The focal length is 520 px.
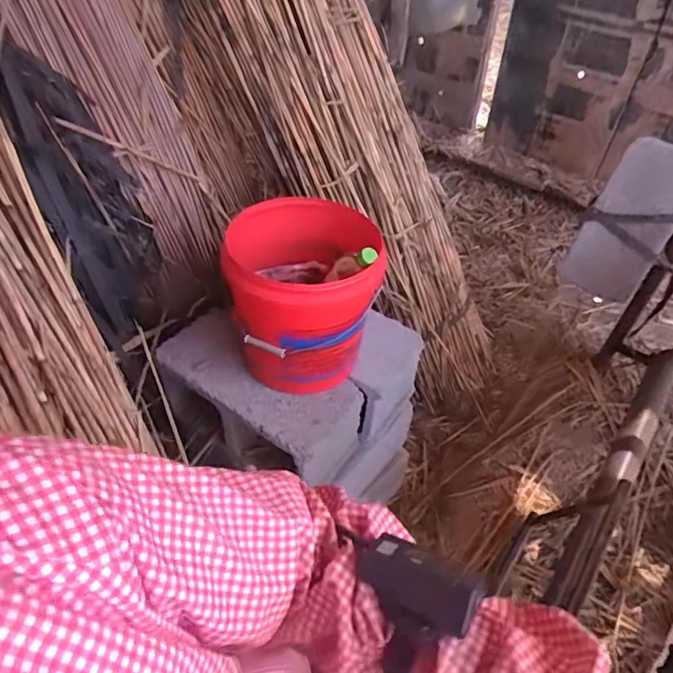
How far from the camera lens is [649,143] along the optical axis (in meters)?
1.305

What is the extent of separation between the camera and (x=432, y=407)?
1.648m

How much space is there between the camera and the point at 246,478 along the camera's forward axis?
350 millimetres

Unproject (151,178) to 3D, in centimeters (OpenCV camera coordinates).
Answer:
(-41.2, -35.2, 115.0)

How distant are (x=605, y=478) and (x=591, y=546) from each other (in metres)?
0.195

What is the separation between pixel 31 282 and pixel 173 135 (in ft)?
2.045

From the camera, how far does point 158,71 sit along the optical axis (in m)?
1.177

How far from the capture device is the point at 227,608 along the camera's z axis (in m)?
0.290

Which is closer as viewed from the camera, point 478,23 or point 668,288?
point 668,288

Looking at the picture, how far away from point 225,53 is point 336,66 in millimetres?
278

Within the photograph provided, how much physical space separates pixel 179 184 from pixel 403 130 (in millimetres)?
538

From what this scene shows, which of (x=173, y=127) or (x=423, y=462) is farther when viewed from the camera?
(x=423, y=462)

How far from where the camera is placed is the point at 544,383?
5.572ft

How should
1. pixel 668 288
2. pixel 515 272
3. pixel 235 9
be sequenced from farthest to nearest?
pixel 515 272 > pixel 668 288 > pixel 235 9

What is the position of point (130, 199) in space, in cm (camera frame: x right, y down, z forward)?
(-42.9, -28.5, 107.7)

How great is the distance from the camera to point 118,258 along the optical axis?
108.3 cm

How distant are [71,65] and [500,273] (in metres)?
1.668

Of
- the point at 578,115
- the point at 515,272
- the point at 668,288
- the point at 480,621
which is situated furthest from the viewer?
the point at 578,115

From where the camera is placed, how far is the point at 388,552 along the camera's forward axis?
320 mm

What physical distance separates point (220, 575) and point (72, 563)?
0.323 ft

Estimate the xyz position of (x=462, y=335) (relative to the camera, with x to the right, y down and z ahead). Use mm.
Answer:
(355, -3, 1461)

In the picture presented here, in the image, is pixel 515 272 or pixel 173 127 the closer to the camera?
pixel 173 127

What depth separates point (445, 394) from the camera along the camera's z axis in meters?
1.608
